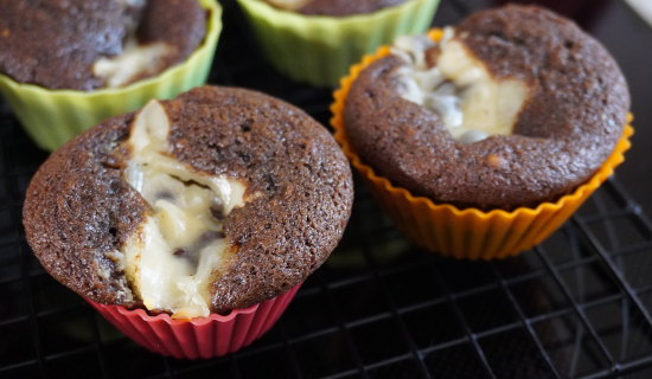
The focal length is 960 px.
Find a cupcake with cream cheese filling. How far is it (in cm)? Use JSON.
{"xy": [192, 205], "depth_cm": 22.9}
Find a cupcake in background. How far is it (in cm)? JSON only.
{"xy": [485, 129], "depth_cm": 25.5}
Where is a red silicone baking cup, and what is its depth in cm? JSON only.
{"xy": [198, 328], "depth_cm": 21.7}
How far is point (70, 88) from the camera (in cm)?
26.7
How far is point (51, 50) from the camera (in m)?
0.271
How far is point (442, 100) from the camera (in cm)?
25.8
